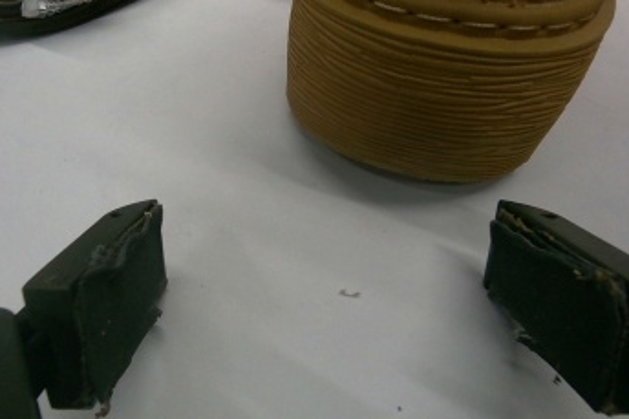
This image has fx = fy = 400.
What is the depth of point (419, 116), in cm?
9.6
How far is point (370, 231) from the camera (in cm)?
11.1
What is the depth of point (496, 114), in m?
0.093
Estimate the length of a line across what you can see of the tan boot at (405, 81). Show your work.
True size ≈ 7.5 cm
Edge pixels: (287, 81), (580, 81)
Size in pixels = 580 - 287 = 293 px
